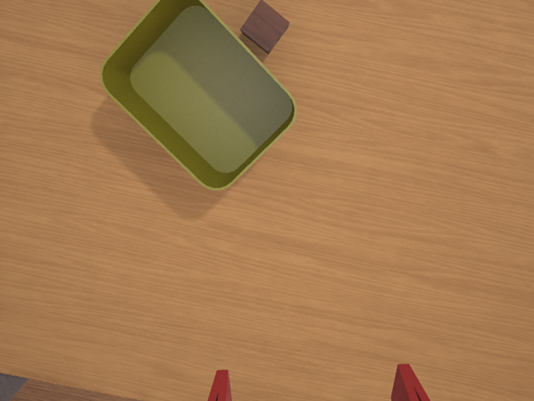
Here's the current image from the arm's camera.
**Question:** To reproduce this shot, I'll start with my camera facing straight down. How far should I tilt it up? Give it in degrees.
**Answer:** 14 deg

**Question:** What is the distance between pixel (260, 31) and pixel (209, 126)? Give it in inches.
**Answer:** 4 inches

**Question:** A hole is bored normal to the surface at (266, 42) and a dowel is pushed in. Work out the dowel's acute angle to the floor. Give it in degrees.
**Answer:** 89 deg

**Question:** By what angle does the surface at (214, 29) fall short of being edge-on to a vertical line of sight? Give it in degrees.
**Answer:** 90 deg

